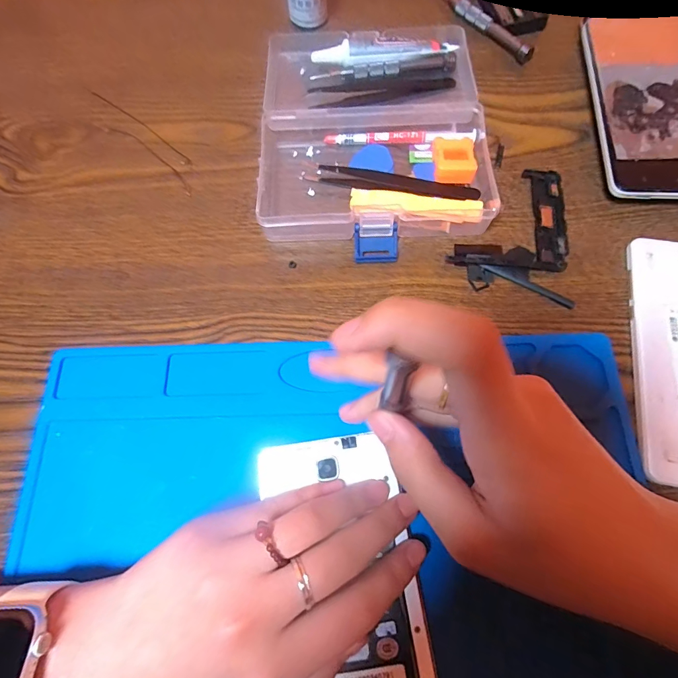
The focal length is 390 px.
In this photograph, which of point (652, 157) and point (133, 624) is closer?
point (133, 624)

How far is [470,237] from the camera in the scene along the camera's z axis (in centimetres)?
25.1

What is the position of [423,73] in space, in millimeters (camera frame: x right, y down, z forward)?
(62, -196, 288)

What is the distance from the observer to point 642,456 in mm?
201

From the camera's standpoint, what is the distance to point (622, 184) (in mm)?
243

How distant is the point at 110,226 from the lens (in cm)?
26.4

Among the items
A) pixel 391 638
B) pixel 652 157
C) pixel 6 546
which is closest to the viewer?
pixel 391 638

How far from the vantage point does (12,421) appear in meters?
0.22

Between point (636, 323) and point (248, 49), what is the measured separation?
0.34 meters

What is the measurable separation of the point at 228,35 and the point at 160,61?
0.06m

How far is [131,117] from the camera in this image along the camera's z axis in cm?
29.5

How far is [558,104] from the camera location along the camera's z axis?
282 millimetres

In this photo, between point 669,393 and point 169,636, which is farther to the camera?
point 669,393

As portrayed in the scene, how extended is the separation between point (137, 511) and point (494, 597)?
0.18 metres

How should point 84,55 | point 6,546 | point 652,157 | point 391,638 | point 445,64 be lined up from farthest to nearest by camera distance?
point 84,55 → point 445,64 → point 652,157 → point 6,546 → point 391,638

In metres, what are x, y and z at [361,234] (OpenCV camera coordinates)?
(0.014, -0.065, 0.243)

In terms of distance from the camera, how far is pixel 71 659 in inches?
5.91

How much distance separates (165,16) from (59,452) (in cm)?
35.3

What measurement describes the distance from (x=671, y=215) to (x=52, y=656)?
0.39 m

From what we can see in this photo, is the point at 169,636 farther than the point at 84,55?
No

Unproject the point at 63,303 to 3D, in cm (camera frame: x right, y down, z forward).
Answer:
(-17.3, -2.2, 24.5)

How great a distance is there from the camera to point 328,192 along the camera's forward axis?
0.869ft

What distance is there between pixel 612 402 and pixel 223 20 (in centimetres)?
40.0
